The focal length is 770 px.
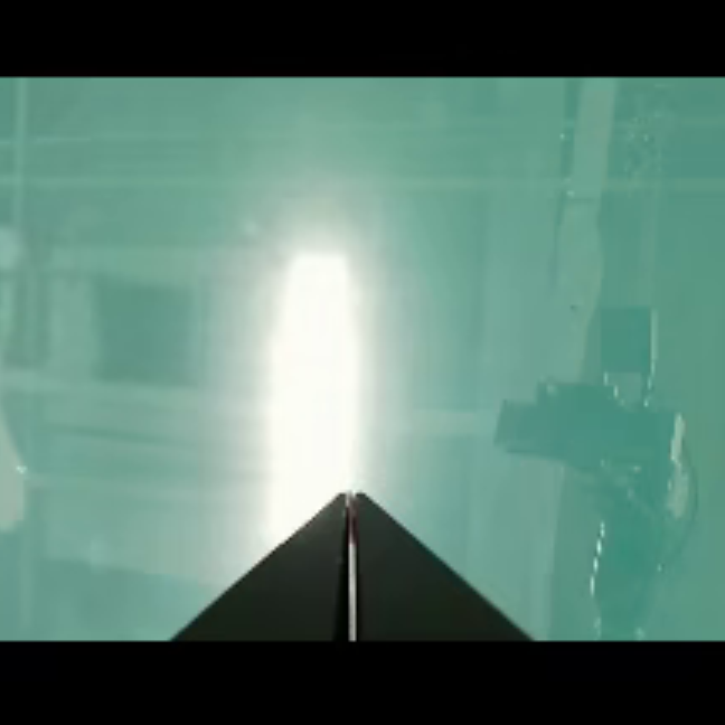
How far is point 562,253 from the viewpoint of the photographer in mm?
339

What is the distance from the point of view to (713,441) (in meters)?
0.323

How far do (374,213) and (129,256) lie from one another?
128 mm

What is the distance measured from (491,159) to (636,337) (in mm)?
98

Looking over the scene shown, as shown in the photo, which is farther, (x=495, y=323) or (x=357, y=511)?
(x=495, y=323)

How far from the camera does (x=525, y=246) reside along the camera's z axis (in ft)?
1.123

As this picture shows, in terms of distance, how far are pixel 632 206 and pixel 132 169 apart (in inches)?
9.25

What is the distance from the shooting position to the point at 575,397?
1.102 ft

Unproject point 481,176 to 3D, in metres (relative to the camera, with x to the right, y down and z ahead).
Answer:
(0.052, -0.081, 0.346)

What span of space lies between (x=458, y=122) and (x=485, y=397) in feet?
0.400

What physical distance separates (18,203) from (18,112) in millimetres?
44

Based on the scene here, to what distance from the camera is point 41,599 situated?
39.4 centimetres

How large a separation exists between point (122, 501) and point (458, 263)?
8.02 inches

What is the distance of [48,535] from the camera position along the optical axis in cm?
39.2

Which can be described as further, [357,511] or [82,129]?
[82,129]

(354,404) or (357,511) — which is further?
(354,404)

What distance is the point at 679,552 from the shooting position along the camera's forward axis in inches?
12.88

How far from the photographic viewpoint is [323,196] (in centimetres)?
36.3

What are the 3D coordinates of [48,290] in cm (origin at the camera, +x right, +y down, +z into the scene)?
(-16.3, -3.8, 39.2)

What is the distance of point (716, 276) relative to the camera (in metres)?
0.320

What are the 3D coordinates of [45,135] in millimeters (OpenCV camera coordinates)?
(-160, -114, 384)
